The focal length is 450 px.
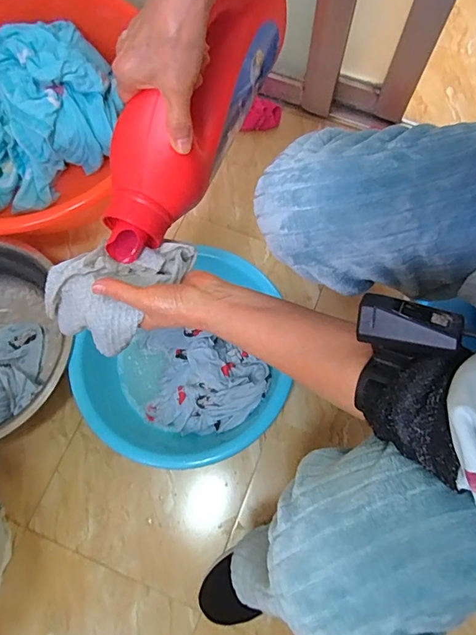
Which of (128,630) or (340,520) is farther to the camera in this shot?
(128,630)

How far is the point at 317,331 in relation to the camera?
36.4 cm

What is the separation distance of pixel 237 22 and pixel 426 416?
1.228ft

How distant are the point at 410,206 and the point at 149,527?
635mm

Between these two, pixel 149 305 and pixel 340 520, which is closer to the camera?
pixel 340 520

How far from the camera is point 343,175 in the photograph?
0.332 m

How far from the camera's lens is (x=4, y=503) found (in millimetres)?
755

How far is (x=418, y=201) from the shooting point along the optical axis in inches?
13.49

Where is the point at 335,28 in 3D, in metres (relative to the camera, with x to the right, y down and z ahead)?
(0.169, -0.501, 0.742)

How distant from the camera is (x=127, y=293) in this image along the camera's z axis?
424 millimetres

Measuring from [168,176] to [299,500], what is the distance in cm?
29.5

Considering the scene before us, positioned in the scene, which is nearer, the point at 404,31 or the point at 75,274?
the point at 75,274

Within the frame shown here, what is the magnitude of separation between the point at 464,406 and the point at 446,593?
108 millimetres

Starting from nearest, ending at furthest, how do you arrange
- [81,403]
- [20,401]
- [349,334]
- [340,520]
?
[340,520] → [349,334] → [81,403] → [20,401]

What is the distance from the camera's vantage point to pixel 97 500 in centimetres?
74.4

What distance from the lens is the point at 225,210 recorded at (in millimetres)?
881

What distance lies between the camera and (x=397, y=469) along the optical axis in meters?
0.299

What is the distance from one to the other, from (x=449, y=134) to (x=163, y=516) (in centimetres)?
66.8

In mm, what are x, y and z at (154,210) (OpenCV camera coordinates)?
(-79, -103, 425)

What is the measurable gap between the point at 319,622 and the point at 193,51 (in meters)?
0.390

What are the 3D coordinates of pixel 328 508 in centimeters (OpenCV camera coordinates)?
(5.8, 11.9, 28.8)

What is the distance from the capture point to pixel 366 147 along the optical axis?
0.340 metres

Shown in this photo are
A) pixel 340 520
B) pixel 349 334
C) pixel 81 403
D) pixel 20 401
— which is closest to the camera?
pixel 340 520
